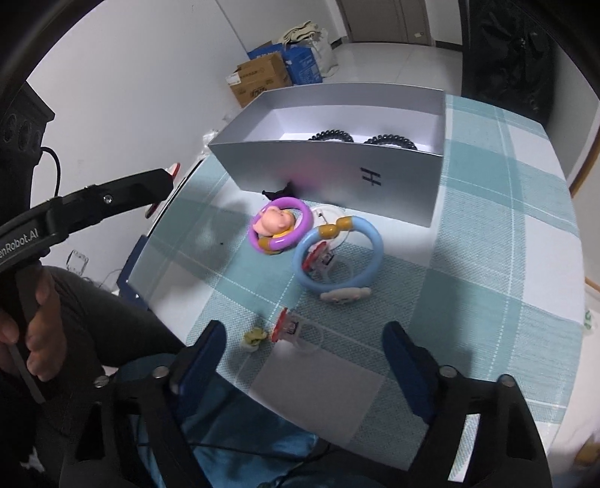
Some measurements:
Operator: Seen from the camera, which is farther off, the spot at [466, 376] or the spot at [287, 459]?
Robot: spot at [287, 459]
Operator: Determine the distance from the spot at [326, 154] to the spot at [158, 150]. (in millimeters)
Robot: 1037
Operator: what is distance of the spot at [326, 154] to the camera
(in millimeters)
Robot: 130
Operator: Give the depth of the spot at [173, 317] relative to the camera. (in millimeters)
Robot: 180
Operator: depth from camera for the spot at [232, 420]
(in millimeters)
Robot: 237
